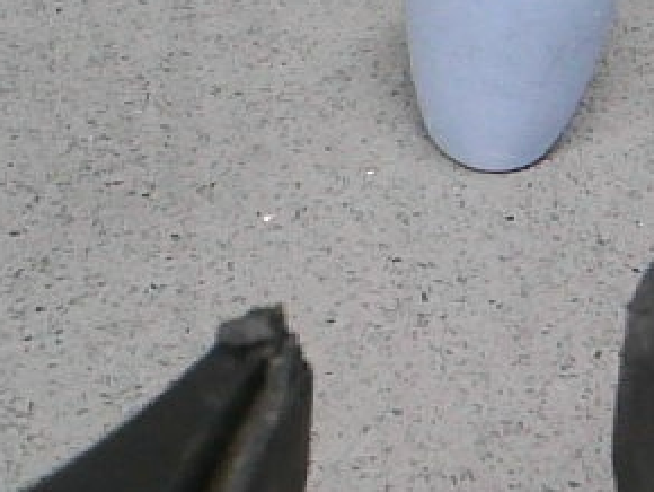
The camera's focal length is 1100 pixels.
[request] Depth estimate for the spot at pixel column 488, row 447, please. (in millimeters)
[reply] approximately 350 mm
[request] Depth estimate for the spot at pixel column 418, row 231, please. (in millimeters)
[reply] approximately 401 mm
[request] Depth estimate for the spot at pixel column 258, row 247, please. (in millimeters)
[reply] approximately 400 mm
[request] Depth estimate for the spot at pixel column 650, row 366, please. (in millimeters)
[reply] approximately 113 mm
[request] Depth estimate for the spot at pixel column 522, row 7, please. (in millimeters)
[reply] approximately 333 mm
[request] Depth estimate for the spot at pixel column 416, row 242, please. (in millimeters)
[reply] approximately 398 mm
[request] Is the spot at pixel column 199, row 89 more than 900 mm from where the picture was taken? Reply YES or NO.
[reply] NO
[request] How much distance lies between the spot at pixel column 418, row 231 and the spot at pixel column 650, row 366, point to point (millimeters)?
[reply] approximately 289 mm
